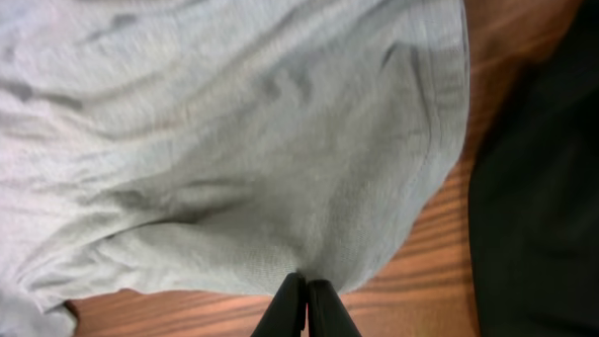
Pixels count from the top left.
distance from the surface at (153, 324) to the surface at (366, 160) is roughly 11 inches
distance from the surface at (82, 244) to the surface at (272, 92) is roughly 10 inches
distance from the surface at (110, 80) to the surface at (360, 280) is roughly 9 inches
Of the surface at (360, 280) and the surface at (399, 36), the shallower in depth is the surface at (399, 36).
